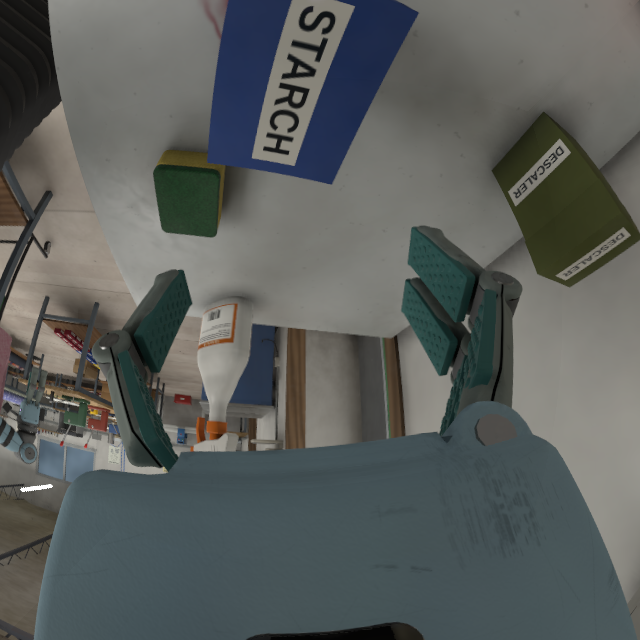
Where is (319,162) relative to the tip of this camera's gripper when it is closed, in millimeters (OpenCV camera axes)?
(9, -57, -1)

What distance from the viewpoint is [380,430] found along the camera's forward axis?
2299mm

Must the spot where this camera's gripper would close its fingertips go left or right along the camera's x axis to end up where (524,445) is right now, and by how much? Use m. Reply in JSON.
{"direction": "right", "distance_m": 0.041}

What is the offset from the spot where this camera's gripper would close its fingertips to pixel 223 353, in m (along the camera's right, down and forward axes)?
(-0.142, 0.067, 0.336)

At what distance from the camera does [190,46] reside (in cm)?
15.1

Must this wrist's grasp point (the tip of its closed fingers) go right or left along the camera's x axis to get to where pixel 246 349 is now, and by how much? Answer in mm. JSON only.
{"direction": "left", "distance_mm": 108}

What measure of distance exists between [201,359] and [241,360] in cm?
7.6

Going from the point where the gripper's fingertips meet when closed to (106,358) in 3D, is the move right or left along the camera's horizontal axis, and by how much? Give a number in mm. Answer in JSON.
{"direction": "left", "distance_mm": 57}

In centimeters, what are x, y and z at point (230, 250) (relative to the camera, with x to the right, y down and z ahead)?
(-12.0, -9.3, 39.5)

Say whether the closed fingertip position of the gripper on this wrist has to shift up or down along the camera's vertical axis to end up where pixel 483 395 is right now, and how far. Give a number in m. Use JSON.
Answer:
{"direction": "down", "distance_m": 0.030}

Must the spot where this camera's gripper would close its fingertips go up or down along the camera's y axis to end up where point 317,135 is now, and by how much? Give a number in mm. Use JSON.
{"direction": "up", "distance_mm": 64}

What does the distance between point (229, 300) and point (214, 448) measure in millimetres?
242

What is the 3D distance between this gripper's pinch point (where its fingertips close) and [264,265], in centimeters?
31.5

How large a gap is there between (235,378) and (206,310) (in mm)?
141

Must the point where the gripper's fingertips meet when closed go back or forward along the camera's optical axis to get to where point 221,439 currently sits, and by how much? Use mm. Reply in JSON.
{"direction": "forward", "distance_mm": 294}

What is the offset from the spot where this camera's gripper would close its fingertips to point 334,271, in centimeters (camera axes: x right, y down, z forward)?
(3.1, -5.6, 31.8)

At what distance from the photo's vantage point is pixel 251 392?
7.397 feet

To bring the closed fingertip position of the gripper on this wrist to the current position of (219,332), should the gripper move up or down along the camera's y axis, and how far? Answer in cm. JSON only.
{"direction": "down", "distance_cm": 3.5}

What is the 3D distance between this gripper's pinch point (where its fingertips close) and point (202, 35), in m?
0.21

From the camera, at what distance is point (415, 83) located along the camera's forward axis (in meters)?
0.19
